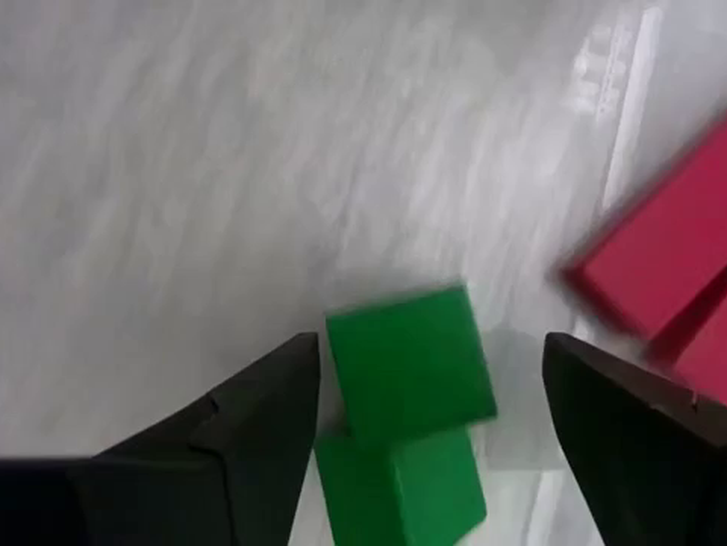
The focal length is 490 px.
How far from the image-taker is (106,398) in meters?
0.134

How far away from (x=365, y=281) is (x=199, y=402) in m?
0.067

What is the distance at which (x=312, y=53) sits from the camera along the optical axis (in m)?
0.139

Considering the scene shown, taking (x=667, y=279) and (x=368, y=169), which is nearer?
(x=667, y=279)

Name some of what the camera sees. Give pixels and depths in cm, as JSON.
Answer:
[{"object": "green block", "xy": [408, 364], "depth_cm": 10.1}]

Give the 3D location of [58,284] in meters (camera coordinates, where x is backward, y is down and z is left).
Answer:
(-0.137, 0.003, 0.084)

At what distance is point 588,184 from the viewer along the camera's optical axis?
0.434ft

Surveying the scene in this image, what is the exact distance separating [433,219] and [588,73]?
60 millimetres

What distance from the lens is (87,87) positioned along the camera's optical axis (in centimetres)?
14.1

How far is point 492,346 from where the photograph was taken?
5.12 inches

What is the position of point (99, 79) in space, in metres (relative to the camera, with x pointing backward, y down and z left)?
(-0.141, -0.055, 0.075)

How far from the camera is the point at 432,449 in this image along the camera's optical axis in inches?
4.53

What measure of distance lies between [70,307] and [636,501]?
139mm

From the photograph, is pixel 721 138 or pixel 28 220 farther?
pixel 28 220

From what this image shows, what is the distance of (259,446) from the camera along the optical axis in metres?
0.070

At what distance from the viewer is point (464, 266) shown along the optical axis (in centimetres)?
13.2

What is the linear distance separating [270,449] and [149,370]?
2.91 inches
